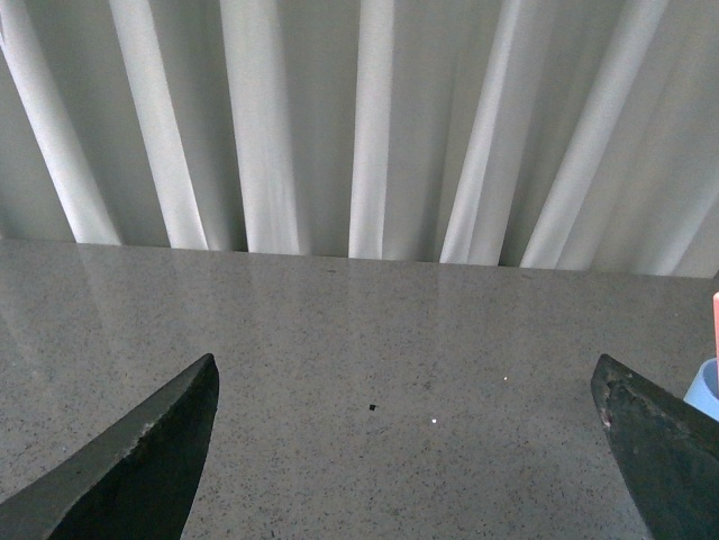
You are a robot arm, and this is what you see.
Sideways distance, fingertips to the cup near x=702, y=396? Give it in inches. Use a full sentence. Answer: Compared with the fingertips, the cup near x=702, y=396 sits off to the side by 9.3in right.
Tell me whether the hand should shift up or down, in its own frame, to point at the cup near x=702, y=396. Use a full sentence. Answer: In the end effector's frame, pointing straight at the cup near x=702, y=396 requires the gripper to move down.
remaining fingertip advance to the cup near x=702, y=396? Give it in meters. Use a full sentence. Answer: Measured along the approach axis, the fingertips are short of the cup near x=702, y=396 by 0.154m.
